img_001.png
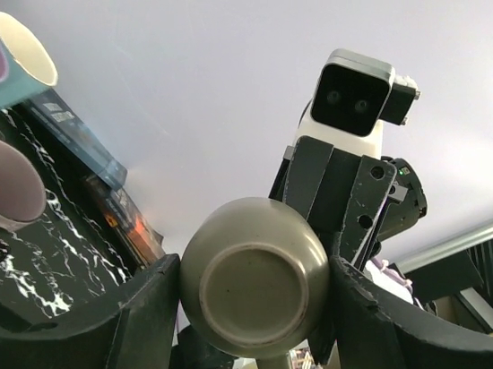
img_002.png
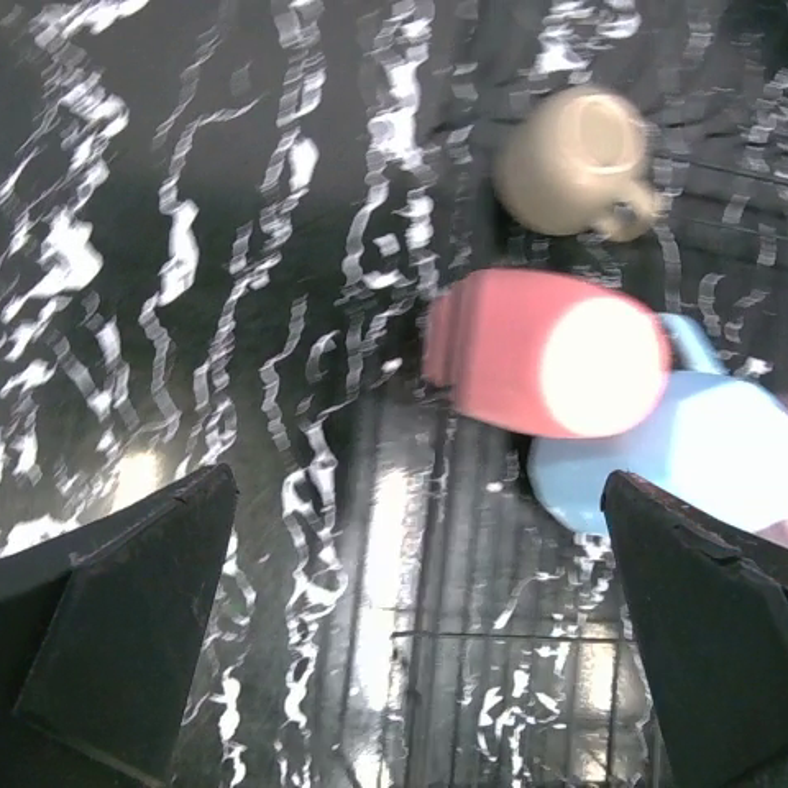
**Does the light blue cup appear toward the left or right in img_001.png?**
left

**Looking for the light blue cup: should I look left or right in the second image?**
right

